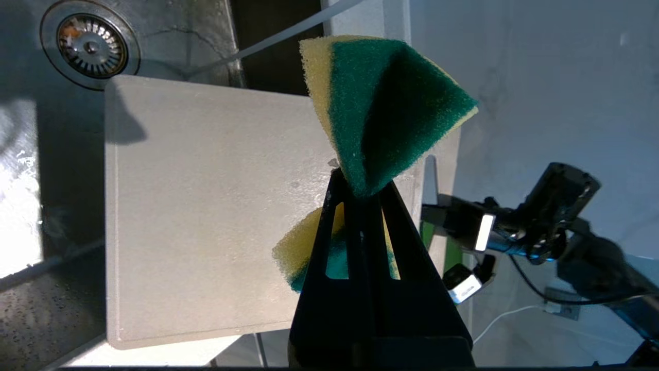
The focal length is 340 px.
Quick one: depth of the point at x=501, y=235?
15.7 in.
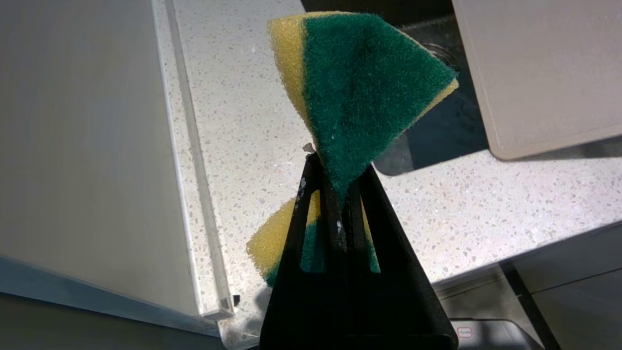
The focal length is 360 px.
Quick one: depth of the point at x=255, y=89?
15.6 in.
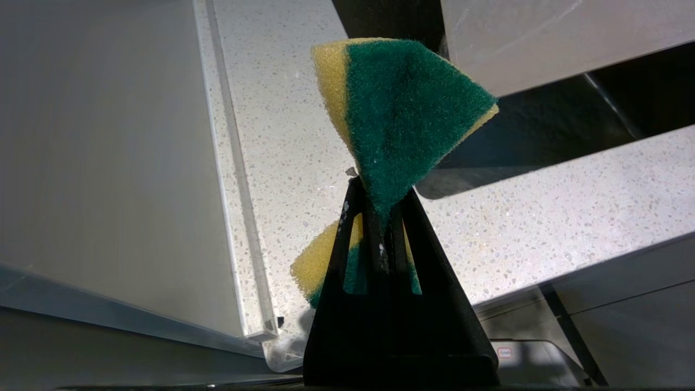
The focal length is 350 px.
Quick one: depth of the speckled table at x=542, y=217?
12.8 in.
